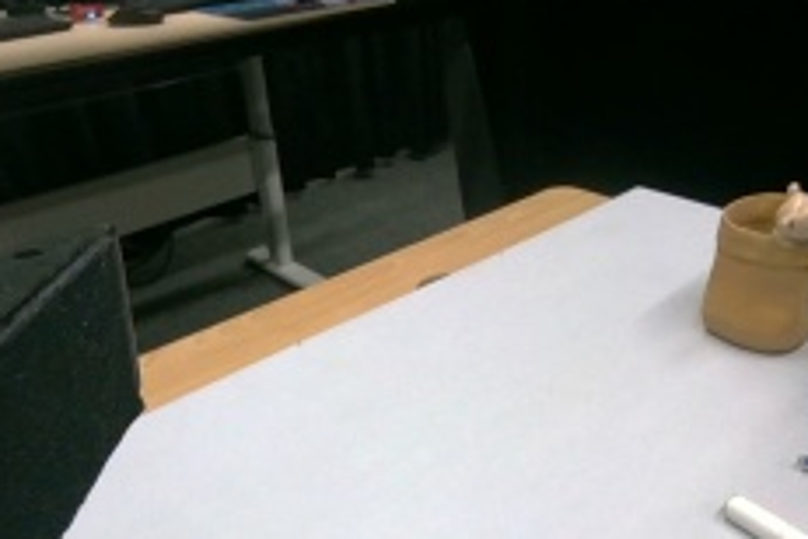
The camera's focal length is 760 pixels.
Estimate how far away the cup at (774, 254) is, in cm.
47.1
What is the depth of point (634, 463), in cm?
39.5
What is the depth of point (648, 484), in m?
0.38
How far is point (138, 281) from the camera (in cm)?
211.3
